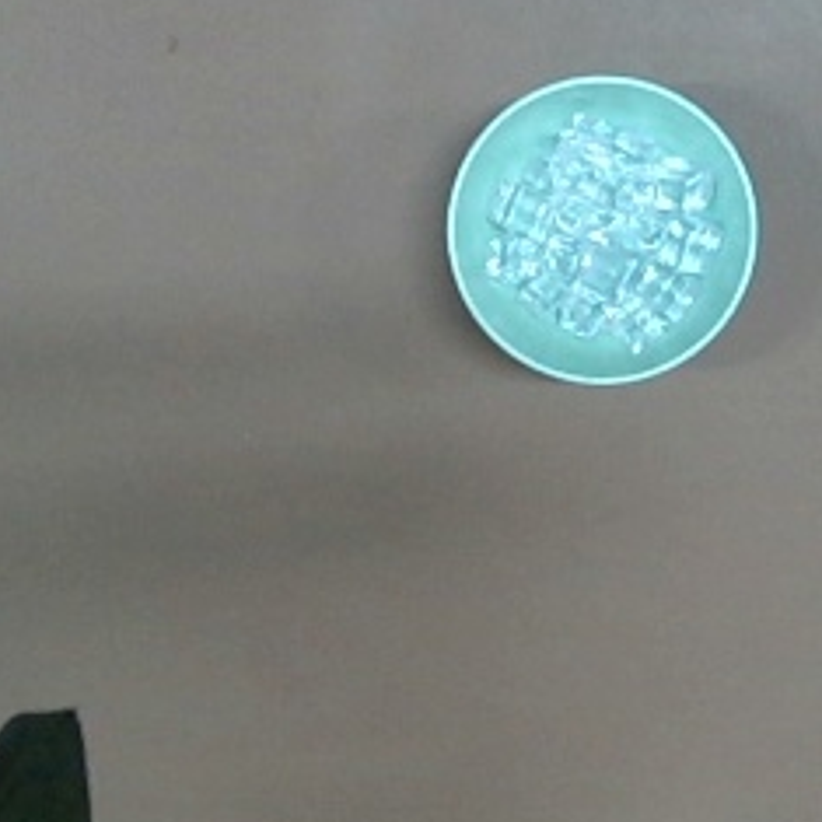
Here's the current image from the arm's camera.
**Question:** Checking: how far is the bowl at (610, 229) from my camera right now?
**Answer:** 24.3 in.

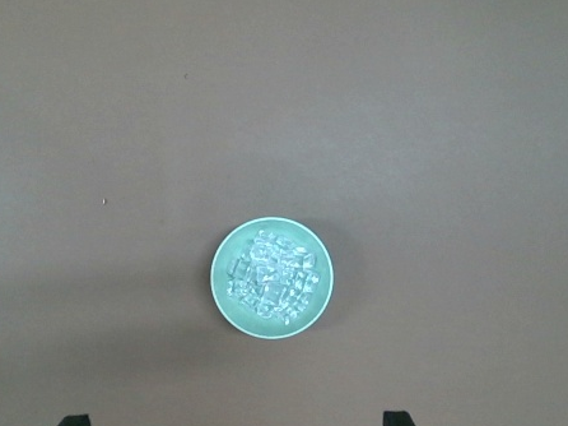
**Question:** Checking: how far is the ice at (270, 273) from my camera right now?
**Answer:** 22.4 in.

